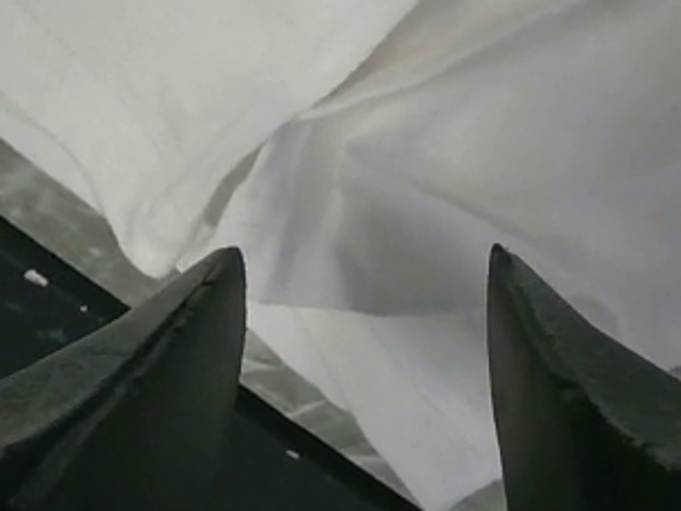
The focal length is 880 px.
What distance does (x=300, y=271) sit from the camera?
7.72 inches

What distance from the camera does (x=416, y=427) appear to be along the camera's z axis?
8.91 inches

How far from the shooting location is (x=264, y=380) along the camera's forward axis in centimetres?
22.7

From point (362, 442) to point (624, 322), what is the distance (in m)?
0.075

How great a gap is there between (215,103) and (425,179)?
1.87 inches

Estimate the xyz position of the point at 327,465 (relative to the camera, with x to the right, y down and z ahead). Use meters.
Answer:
(-0.003, 0.055, 0.238)

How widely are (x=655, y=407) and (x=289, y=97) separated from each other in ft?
0.381

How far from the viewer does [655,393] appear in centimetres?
8.6

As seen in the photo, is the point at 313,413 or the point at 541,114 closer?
the point at 541,114

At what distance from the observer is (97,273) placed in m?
0.217

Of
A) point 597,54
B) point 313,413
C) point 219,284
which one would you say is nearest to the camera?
point 219,284

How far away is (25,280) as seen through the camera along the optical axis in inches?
8.65

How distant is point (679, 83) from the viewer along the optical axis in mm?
165

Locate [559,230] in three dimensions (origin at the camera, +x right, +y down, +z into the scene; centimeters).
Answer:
(4.7, -0.5, 18.8)

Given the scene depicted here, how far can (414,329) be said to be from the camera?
0.209 metres

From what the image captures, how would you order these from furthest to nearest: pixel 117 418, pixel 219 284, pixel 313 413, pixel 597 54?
pixel 313 413
pixel 597 54
pixel 219 284
pixel 117 418

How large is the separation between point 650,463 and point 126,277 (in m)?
0.171

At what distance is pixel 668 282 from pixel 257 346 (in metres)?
0.098

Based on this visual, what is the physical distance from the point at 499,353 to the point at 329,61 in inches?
3.02

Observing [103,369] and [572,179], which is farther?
[572,179]

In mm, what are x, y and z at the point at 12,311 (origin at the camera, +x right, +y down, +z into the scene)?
(-81, 13, 225)

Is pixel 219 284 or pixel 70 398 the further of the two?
pixel 219 284

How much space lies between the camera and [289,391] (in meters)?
0.227
